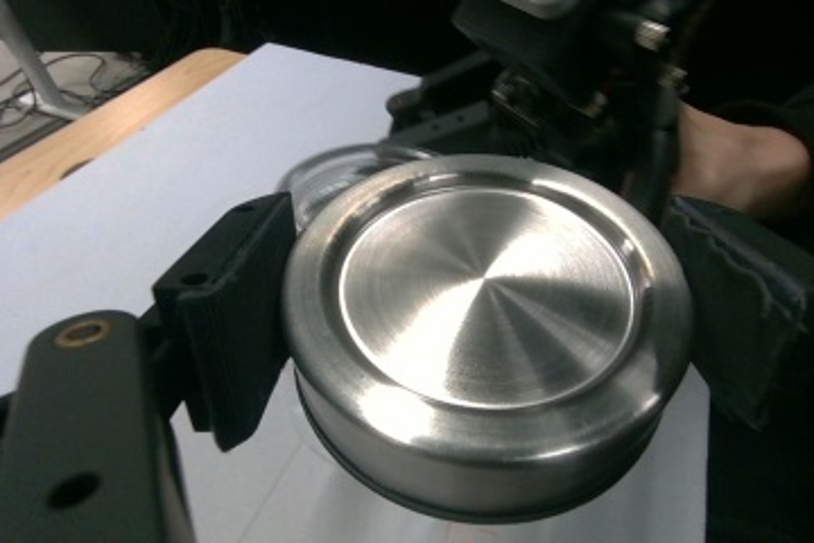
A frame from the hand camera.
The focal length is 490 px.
What gripper opening do I need for the metal lid located at (489, 304)? Use inches. Return JSON.
Answer: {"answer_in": 2.6}
